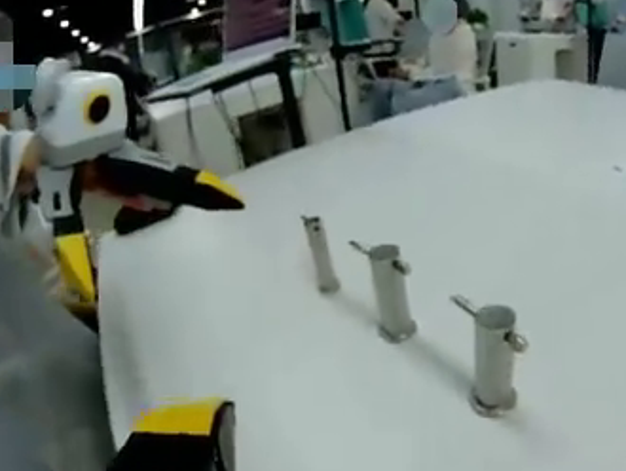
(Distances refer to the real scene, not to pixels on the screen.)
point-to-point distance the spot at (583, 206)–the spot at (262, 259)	33.4 centimeters
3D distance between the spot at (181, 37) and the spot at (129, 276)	538.5 centimeters
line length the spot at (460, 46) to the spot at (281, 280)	236.0 centimeters
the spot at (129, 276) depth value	44.2 centimeters
